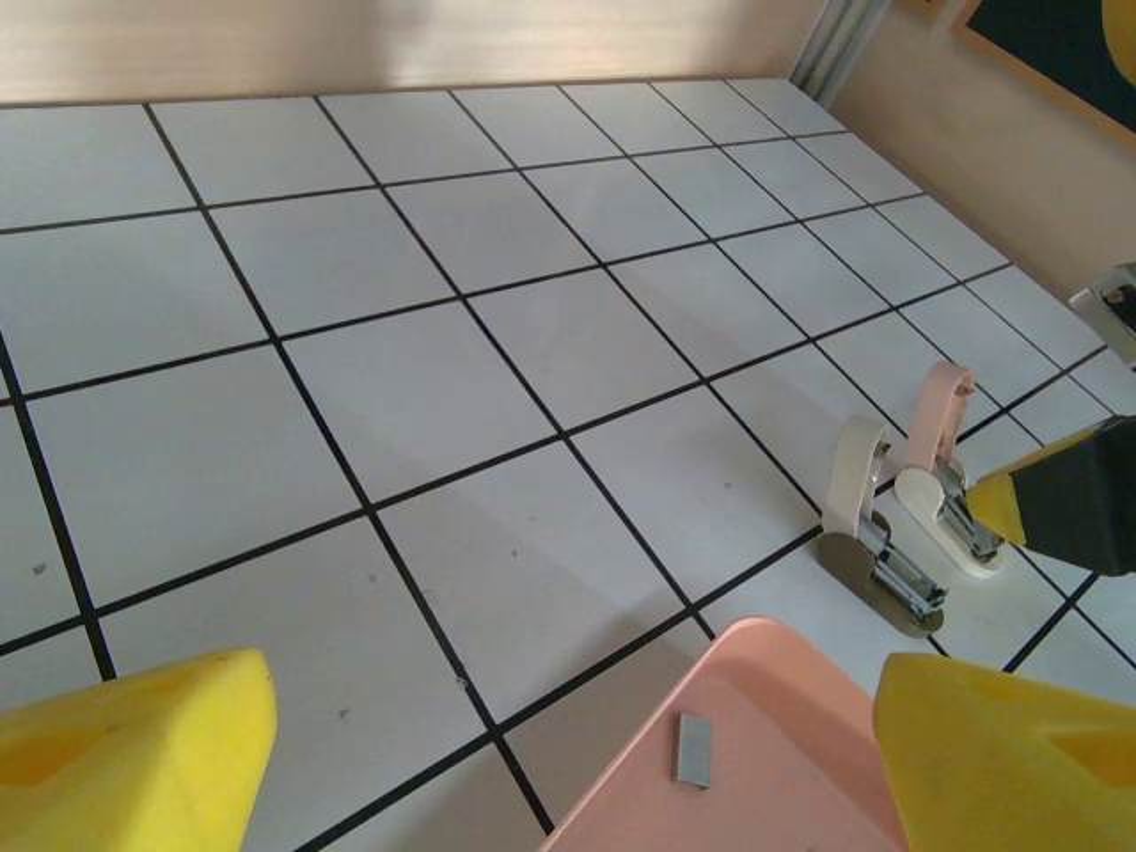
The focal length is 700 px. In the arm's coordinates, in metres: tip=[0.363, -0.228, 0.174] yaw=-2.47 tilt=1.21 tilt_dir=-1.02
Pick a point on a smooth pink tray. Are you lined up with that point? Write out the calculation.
Smooth pink tray: at (781, 712)
Going straight down, the gripper lands: below the image
Error right in the image ≈ 0.131 m
Error up in the image ≈ 0.062 m
Image right, in the arm's axes = (cos(yaw), sin(yaw)) = (cos(-2.47), sin(-2.47)) = (-0.783, -0.622)
Image up, in the arm's axes = (-sin(yaw), cos(yaw)) = (0.622, -0.783)
Move = error right × image right + error up × image up = 0.131 × (-0.783, -0.622) + 0.062 × (0.622, -0.783) = (-0.064, -0.130) m
Goal = tip + move = (0.363, -0.228) + (-0.064, -0.130) = (0.299, -0.358) m
Length of the move = √((-0.064)² + (-0.130)²) = 0.145 m
Lined up (within 0.02 m)? 0.145 ≥ 0.02, so no
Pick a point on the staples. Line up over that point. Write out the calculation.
Staples: at (693, 751)
Going straight down, the gripper lands: below the image
Error right in the image ≈ 0.092 m
Error up in the image ≈ 0.045 m
Image right, in the arm's axes = (cos(yaw), sin(yaw)) = (cos(-2.47), sin(-2.47)) = (-0.783, -0.622)
Image up, in the arm's axes = (-sin(yaw), cos(yaw)) = (0.622, -0.783)
Move = error right × image right + error up × image up = 0.092 × (-0.783, -0.622) + 0.045 × (0.622, -0.783) = (-0.044, -0.092) m
Goal = tip + move = (0.363, -0.228) + (-0.044, -0.092) = (0.319, -0.320) m
Length of the move = √((-0.044)² + (-0.092)²) = 0.102 m
Lined up before the move (within 0.02 m)? 0.102 ≥ 0.02, so no
